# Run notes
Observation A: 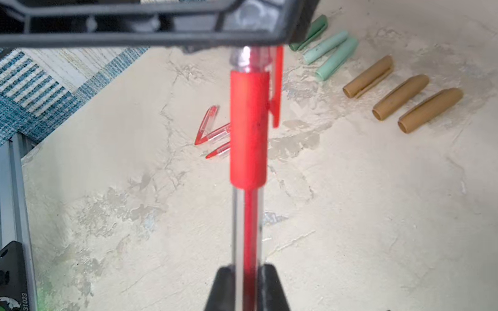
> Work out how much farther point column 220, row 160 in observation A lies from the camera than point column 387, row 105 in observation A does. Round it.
0.06 m
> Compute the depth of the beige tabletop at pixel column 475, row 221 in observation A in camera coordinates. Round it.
0.24 m
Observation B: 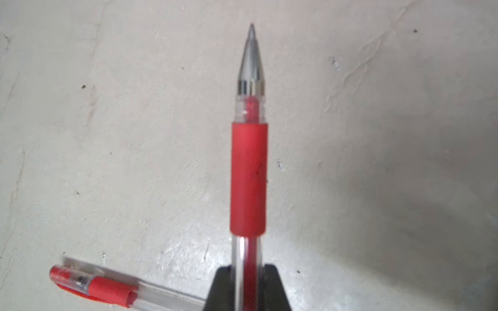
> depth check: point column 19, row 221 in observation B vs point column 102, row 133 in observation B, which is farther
Point column 19, row 221 in observation B
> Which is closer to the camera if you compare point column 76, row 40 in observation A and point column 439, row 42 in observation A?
Point column 76, row 40 in observation A
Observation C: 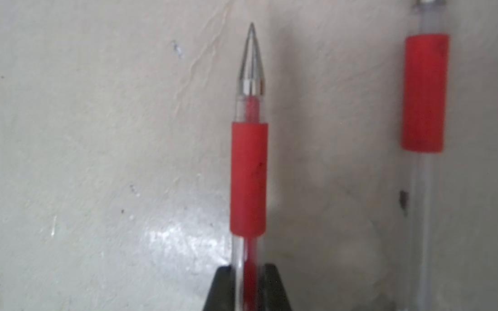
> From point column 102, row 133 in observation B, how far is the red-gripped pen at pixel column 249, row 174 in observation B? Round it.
0.15 m
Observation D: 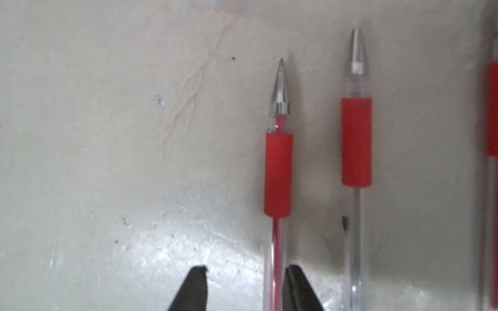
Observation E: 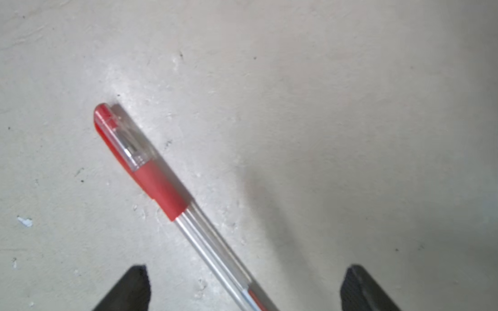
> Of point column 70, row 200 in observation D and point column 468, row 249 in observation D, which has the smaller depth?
Point column 468, row 249 in observation D
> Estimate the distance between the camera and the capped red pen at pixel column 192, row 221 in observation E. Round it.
0.16 m
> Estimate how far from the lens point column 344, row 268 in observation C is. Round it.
0.10 m
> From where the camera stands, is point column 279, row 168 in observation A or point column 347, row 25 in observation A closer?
Point column 279, row 168 in observation A
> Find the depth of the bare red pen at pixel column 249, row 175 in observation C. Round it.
0.08 m
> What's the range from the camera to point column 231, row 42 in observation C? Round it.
0.10 m
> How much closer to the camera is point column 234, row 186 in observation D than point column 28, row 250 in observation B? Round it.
0.10 m
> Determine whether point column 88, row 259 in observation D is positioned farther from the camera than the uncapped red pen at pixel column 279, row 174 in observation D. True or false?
True
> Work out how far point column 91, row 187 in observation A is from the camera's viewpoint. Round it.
0.40 m
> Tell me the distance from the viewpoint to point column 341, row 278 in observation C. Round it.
0.11 m
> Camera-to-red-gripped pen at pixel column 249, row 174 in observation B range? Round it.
0.08 m
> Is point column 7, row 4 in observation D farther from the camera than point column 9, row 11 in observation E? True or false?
False
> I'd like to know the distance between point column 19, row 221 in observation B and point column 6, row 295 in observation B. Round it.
0.05 m
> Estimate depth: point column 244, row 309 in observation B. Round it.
0.09 m
